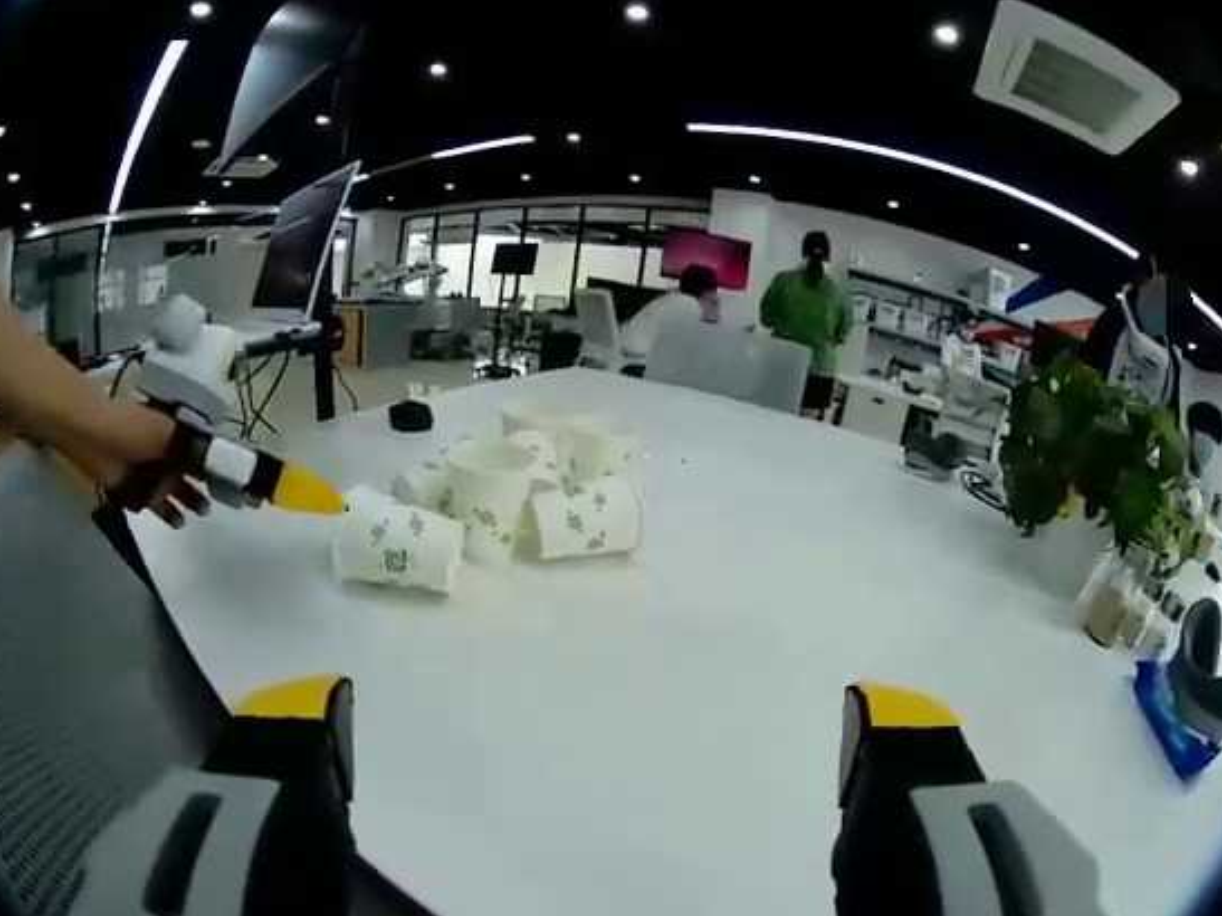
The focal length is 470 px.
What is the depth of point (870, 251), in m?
4.166
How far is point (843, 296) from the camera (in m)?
2.144
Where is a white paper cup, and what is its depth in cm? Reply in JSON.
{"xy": [485, 479], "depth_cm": 34.0}
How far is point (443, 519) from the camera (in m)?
0.316
